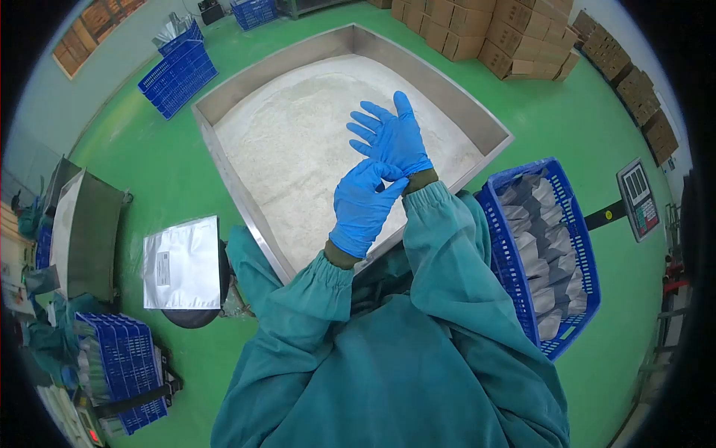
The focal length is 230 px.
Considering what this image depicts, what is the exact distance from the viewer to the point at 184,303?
1.591 ft

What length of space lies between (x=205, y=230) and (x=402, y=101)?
1.813ft

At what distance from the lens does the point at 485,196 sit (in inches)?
22.34

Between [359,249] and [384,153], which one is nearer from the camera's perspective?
[359,249]

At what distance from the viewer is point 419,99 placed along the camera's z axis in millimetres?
708

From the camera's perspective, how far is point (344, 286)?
0.309m

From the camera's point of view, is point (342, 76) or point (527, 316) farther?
point (342, 76)

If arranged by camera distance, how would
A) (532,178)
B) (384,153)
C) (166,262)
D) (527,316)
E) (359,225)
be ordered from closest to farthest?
(359,225), (384,153), (527,316), (166,262), (532,178)

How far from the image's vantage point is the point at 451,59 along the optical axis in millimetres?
1432

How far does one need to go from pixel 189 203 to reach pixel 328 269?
1924mm

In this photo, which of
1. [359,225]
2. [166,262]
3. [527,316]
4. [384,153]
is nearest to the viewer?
[359,225]

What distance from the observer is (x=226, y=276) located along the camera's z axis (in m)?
0.537

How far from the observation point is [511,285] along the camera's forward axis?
0.536 meters

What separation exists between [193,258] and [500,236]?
854 mm

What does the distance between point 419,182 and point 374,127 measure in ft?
0.448

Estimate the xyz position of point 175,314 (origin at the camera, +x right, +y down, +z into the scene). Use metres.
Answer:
(-0.512, 0.254, 0.497)

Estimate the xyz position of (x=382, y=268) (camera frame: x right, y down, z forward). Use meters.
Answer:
(0.072, 0.086, 0.496)

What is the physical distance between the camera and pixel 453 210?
28.0 centimetres

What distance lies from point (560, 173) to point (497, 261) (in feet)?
1.492

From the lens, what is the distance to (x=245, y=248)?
1.490 feet

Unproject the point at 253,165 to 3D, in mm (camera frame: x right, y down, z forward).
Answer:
(-320, -213, 706)

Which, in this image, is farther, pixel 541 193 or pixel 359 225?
pixel 541 193

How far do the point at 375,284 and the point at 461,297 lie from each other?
0.241 meters
